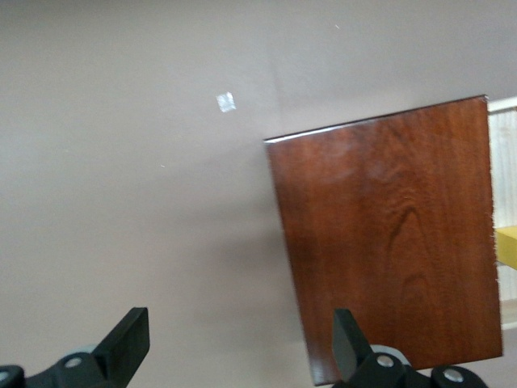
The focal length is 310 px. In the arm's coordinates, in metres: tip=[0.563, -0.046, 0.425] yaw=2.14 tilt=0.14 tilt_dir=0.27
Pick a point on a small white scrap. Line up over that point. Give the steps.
Small white scrap: at (224, 100)
Spot straight below the gripper: (264, 180)
Offset right in the picture ~ -0.067 m
Offset up in the picture ~ 0.142 m
Picture right, in the arm's axes = (cos(yaw), sin(yaw)) = (cos(2.14), sin(2.14)) = (-0.539, 0.842)
Picture up, in the arm's axes = (-sin(yaw), cos(yaw)) = (-0.842, -0.539)
Move = offset right * picture right + offset up * picture up = -0.067 * (-0.539, 0.842) + 0.142 * (-0.842, -0.539) = (-0.083, -0.133) m
Target = tip + move = (0.563, -0.046) + (-0.083, -0.133) = (0.480, -0.179) m
Distance to move = sqrt((-0.083)**2 + (-0.133)**2) = 0.157 m
Lined up before the move (within 0.02 m)? 0.157 >= 0.02, so no
